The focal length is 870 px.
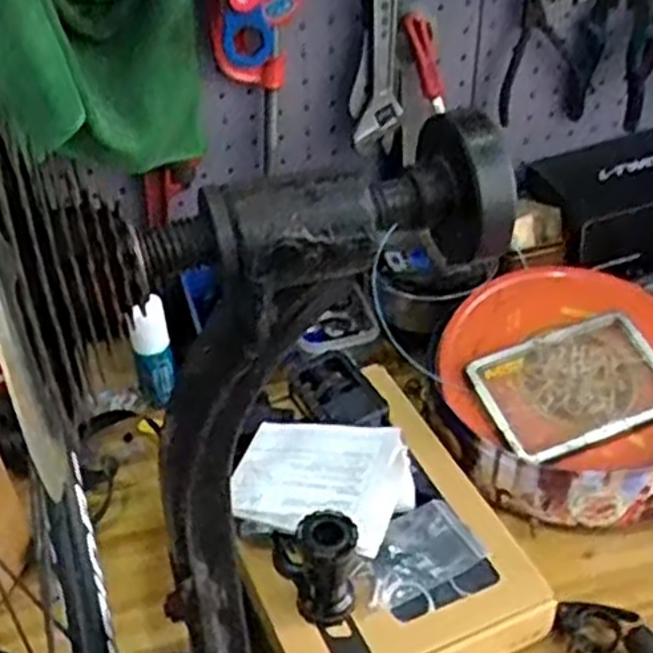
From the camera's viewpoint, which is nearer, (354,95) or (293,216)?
(293,216)

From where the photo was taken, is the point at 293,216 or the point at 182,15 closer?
the point at 293,216

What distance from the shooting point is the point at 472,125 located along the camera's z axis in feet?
1.054

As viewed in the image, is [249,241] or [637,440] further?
[637,440]

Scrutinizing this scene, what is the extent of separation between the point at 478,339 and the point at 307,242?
635 millimetres

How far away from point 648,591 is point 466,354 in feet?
0.924

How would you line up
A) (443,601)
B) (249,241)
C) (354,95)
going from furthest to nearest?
1. (354,95)
2. (443,601)
3. (249,241)

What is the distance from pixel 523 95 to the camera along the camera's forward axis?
0.993 meters

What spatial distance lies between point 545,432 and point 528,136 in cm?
37.5

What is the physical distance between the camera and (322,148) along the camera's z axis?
0.969 metres

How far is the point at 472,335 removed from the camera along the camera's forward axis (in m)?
0.918

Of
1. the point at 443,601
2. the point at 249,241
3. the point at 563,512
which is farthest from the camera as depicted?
the point at 563,512

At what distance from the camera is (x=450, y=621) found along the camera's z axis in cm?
70.7

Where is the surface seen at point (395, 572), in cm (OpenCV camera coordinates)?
(5.8, 20.7, 73.3)

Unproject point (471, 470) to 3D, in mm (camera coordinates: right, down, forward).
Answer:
(142, 141, 857)

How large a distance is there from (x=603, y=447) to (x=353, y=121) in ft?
1.385

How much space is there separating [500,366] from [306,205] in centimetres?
60.8

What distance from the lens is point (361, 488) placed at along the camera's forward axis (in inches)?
28.15

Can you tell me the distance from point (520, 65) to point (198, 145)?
366mm

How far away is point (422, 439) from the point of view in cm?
83.9

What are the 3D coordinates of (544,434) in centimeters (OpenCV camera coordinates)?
(21.3, 10.5, 85.9)

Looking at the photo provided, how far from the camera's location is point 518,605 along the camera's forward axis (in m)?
0.717

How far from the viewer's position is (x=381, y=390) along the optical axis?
878mm
